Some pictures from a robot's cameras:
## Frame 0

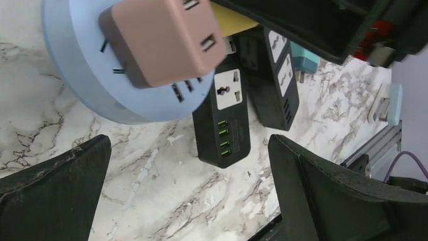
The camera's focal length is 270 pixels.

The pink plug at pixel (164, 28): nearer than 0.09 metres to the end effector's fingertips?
Yes
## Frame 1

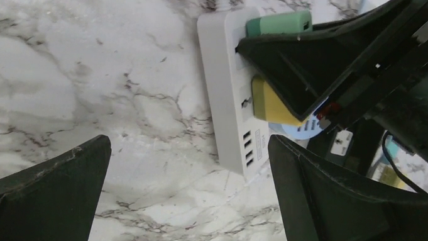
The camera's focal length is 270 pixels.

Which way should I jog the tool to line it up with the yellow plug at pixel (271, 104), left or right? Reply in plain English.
Right, as far as I can tell.
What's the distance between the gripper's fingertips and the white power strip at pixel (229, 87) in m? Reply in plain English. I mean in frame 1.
About 0.099 metres straight-line.
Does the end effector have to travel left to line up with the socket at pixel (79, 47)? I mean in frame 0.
Yes
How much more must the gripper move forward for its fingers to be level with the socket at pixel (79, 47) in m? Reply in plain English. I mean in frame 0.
I'd say 0.013 metres.
